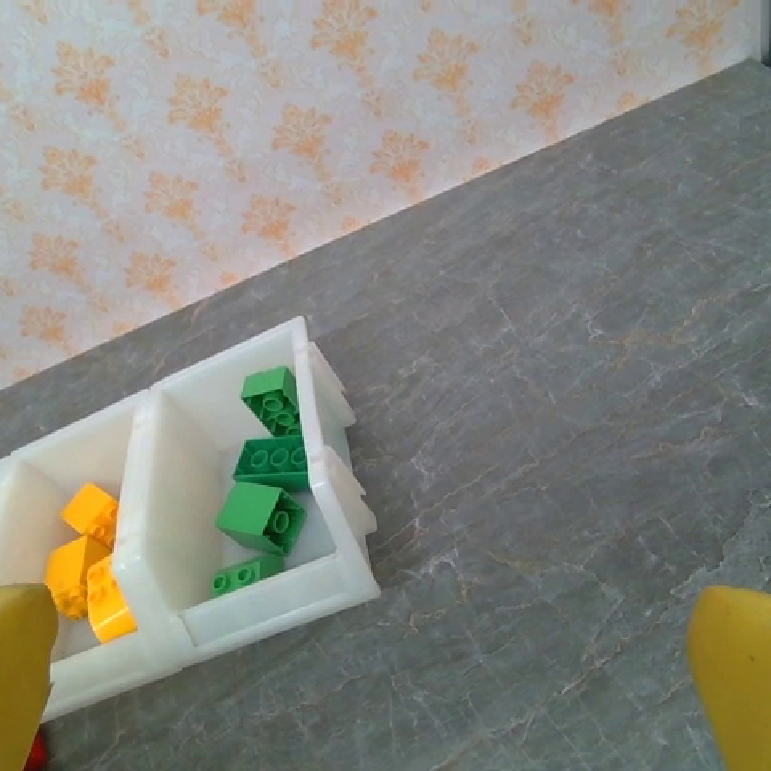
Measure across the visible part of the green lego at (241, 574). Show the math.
Actual size ~ 4.3 cm
Edges: (212, 585), (283, 560)
Size in pixels = sqrt((283 - 212)**2 + (585 - 560)**2) = 75 px
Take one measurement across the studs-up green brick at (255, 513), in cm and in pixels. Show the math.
Actual size ~ 5.0 cm
Edges: (226, 499), (298, 535)
Size in pixels = sqrt((298 - 226)**2 + (535 - 499)**2) = 80 px
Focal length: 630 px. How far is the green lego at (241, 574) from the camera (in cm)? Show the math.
Depth = focal length * actual size / size in pixels = 630 * 4.3 / 75 = 36.1 cm
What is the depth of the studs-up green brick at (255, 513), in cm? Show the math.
Depth = focal length * actual size / size in pixels = 630 * 5.0 / 80 = 39.4 cm
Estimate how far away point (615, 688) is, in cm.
27.3
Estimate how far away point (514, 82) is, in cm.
56.3
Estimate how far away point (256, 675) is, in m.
0.348
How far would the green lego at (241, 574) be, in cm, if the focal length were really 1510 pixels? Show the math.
Depth = focal length * actual size / size in pixels = 1510 * 4.3 / 75 = 86.6 cm
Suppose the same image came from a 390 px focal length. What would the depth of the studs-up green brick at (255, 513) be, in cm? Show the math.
Depth = focal length * actual size / size in pixels = 390 * 5.0 / 80 = 24.4 cm
